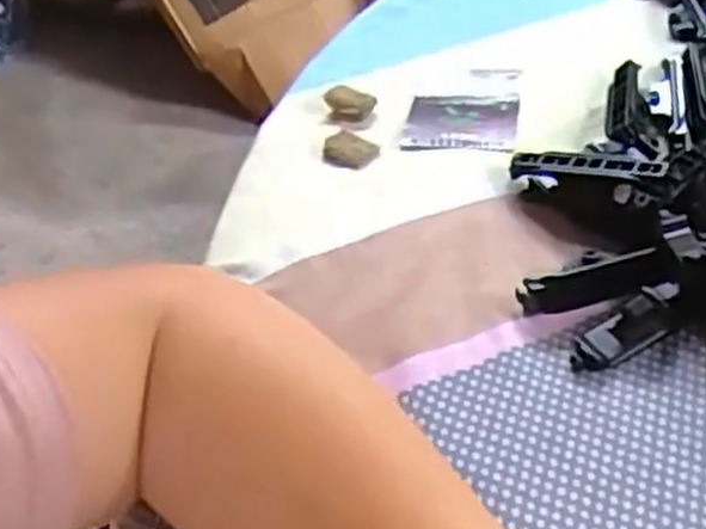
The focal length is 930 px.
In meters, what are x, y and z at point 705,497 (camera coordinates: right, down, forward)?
(0.130, 0.086, 0.343)

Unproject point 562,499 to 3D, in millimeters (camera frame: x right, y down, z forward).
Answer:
(77, 87, 344)

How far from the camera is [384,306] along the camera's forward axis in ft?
1.34

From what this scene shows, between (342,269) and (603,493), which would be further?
(342,269)

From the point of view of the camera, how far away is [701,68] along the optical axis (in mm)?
534

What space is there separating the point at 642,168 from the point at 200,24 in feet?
6.29

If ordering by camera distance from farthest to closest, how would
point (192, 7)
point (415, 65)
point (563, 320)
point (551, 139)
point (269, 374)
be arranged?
point (192, 7)
point (415, 65)
point (551, 139)
point (563, 320)
point (269, 374)

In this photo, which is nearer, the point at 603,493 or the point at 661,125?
the point at 603,493

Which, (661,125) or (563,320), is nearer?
(563,320)

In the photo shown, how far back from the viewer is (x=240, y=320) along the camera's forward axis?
33.8 centimetres

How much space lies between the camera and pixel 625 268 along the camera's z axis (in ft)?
1.35

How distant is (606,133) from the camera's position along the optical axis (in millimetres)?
486

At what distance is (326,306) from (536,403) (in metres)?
0.10

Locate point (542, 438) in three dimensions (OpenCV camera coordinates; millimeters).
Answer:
(74, 68, 362)

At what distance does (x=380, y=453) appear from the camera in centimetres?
31.1

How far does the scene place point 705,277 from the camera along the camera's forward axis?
40.0 centimetres

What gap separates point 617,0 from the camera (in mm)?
630

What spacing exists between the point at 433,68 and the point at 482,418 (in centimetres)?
27.2

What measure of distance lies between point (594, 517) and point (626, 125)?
226 millimetres

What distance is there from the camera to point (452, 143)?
0.51 meters

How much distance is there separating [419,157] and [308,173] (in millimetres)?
61

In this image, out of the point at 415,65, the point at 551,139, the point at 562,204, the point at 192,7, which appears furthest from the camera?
the point at 192,7

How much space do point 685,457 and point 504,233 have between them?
142 millimetres
